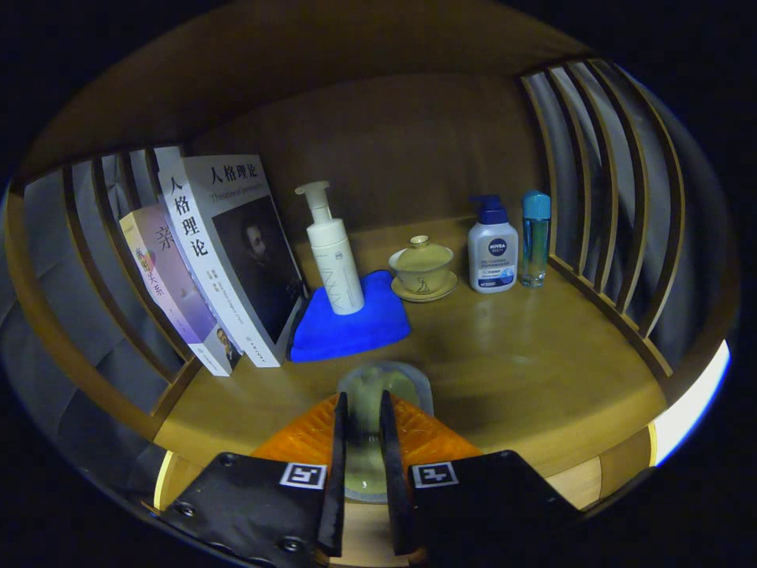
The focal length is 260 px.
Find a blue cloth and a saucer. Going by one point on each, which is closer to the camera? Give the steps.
Blue cloth: pixel (331, 336), depth ≈ 26.8 cm
Saucer: pixel (397, 286), depth ≈ 33.9 cm
Depths: 26.8 < 33.9
Closer to the camera: blue cloth
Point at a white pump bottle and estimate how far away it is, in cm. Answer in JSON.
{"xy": [327, 235], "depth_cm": 26.5}
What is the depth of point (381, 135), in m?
0.28
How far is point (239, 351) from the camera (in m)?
0.29
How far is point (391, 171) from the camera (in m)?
0.31
